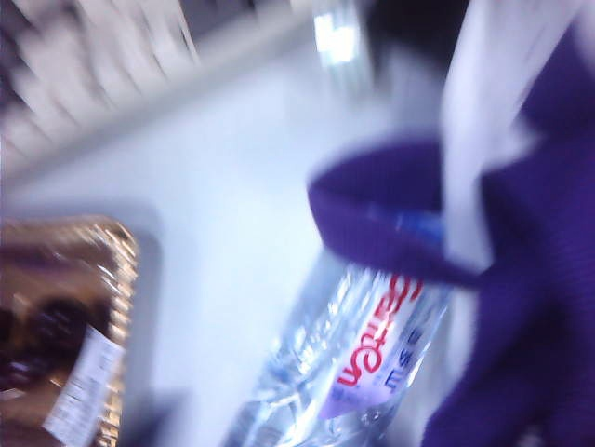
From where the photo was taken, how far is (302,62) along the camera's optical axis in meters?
0.242

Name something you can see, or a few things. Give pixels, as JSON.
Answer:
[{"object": "clear plastic bottle", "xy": [358, 358]}]

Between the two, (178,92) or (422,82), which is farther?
(178,92)

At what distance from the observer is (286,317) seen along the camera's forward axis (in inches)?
8.45

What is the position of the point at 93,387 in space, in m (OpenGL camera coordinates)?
(-0.114, -0.090, -0.231)

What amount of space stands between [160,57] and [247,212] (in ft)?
0.331

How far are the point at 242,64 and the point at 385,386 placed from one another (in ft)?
0.638

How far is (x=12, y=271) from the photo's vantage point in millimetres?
269

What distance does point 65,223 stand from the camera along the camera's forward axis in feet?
0.831

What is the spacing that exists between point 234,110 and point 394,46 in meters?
0.097

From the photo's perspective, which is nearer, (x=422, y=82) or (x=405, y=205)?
(x=405, y=205)

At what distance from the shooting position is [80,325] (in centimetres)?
24.2

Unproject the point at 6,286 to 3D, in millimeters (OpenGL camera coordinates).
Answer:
(-188, -41, -269)

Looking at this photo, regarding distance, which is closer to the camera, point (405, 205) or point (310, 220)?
point (405, 205)

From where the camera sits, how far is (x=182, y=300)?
0.784 ft

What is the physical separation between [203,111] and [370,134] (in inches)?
4.19

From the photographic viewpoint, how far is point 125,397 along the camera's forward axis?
240 mm

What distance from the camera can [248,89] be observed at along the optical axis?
252mm
